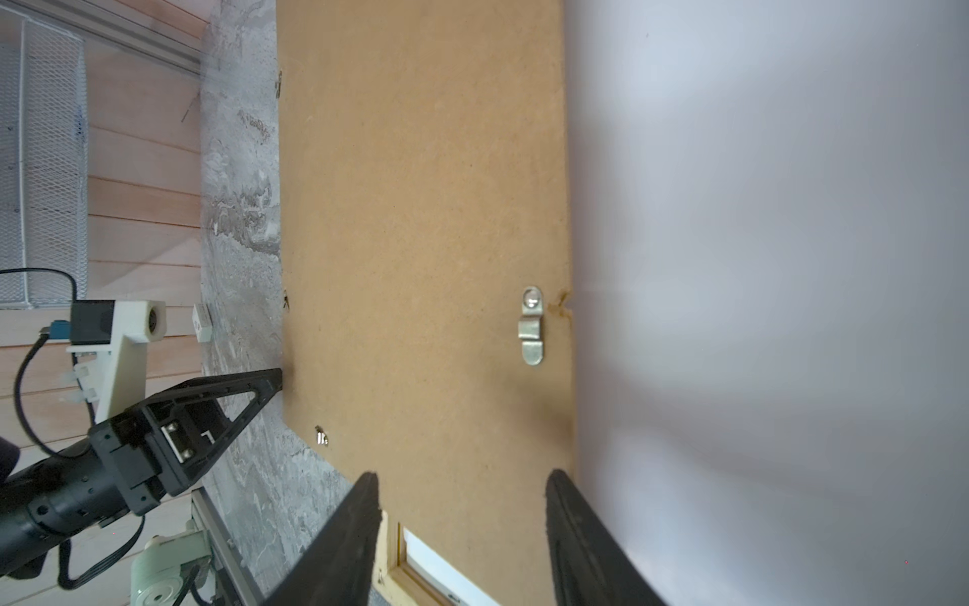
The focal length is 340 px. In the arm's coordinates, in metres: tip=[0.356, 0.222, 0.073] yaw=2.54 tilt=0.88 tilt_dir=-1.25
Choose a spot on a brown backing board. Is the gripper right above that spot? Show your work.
Brown backing board: at (425, 184)
Where the gripper would land: (523, 452)
Gap right in the picture ≈ -0.046 m
Gap up in the picture ≈ 0.098 m
Picture right, in the arm's axes = (cos(yaw), sin(yaw)) = (cos(2.54), sin(2.54)) = (-0.824, 0.566)
Picture up, in the arm's axes = (-sin(yaw), cos(yaw)) = (-0.566, -0.824)
Move = gap right × picture right + gap up × picture up = -0.046 × (-0.824, 0.566) + 0.098 × (-0.566, -0.824) = (-0.018, -0.107) m
Target = tip + move = (0.356, 0.222) + (-0.018, -0.107) = (0.338, 0.115) m
Length of the move = √((-0.018)² + (-0.107)²) = 0.109 m
Lined up (within 0.02 m)? 0.109 ≥ 0.02, so no
